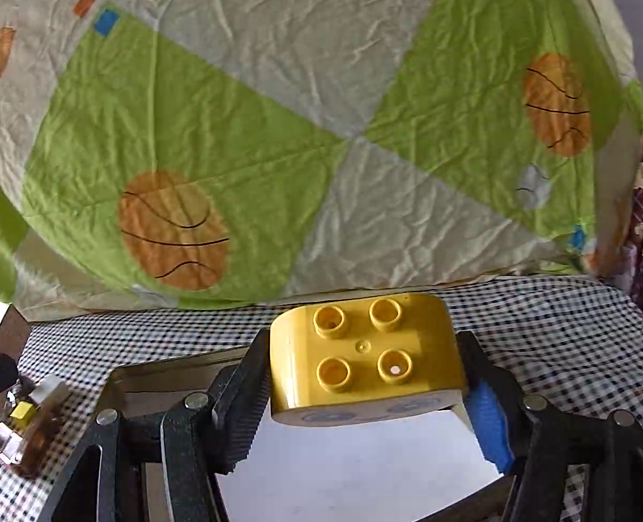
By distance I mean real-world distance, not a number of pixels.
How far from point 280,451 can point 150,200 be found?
32.6cm

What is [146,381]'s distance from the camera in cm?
27.5

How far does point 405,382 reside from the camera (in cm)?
8.1

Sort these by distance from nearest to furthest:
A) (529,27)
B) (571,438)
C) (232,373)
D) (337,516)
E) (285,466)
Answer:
(571,438) < (232,373) < (337,516) < (285,466) < (529,27)

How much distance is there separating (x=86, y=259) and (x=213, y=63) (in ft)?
1.099

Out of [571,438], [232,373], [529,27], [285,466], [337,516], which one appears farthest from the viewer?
[529,27]

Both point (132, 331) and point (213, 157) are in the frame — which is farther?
point (132, 331)

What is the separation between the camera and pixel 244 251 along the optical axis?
15.82 inches

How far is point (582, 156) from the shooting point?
354 mm

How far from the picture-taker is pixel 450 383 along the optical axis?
0.268 feet

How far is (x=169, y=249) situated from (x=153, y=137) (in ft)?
0.471

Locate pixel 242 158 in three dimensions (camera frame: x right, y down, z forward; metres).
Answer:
(-0.094, -0.118, 0.364)

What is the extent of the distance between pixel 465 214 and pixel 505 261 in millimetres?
101

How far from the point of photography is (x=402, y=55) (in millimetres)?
329

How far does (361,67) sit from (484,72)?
0.534 feet

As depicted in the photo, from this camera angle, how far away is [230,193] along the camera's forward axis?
1.238ft

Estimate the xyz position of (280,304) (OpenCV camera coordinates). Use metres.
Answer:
(-0.057, 0.061, 0.451)

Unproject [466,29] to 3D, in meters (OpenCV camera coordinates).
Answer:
(0.177, -0.300, 0.313)

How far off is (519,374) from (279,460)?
226 millimetres

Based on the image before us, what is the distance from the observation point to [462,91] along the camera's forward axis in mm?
343

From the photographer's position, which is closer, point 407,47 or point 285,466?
point 285,466

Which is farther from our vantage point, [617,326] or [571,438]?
[617,326]

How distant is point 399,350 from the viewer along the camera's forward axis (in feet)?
0.271
